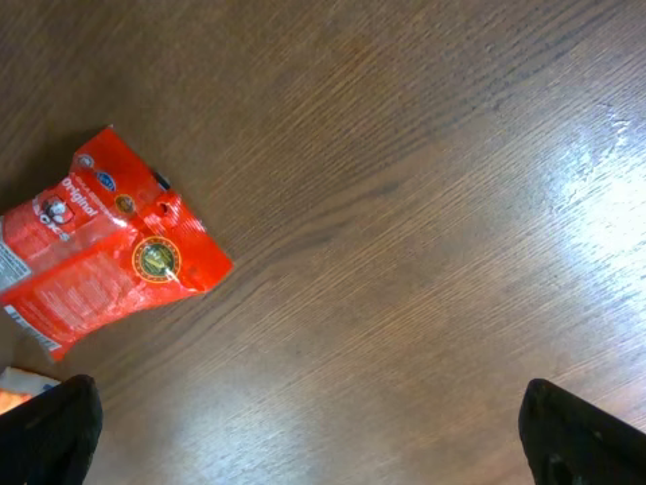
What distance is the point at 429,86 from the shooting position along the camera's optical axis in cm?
23.8

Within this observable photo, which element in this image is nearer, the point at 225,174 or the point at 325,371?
the point at 225,174

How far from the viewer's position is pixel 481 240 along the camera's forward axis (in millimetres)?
271

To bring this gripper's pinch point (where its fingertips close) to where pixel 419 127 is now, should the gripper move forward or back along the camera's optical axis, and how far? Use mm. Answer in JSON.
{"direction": "forward", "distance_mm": 152}

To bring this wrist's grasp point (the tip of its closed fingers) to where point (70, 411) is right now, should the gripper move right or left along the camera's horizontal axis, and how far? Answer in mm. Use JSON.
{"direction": "left", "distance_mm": 45}

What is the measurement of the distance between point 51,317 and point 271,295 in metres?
0.14

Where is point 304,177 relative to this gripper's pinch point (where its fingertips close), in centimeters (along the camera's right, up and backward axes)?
(-0.8, 7.4, -16.8)

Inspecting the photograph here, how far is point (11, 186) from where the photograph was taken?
0.28 metres

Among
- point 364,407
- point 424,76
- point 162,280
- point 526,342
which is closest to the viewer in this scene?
point 424,76

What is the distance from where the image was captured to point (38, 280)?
0.26m

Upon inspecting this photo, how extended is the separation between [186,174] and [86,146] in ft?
0.19

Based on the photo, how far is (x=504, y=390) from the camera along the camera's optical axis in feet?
1.03

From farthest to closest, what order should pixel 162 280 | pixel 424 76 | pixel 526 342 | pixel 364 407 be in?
1. pixel 364 407
2. pixel 526 342
3. pixel 162 280
4. pixel 424 76

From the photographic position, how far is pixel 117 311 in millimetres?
274

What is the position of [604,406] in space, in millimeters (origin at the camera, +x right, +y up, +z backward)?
(200, -116, -315)

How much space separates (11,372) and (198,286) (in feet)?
0.63

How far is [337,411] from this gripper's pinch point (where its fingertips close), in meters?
0.26

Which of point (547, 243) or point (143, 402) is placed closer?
point (547, 243)

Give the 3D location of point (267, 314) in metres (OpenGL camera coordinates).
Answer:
(-0.039, -0.050, -0.303)

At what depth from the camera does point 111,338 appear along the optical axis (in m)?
0.32

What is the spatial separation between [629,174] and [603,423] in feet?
0.74

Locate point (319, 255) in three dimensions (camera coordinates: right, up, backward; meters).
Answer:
(-0.002, -0.008, -0.282)

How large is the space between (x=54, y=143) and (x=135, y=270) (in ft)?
0.31

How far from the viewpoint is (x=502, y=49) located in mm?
228

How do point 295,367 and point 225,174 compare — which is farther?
point 295,367

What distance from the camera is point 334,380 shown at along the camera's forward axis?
12.68 inches

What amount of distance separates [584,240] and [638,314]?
0.07m
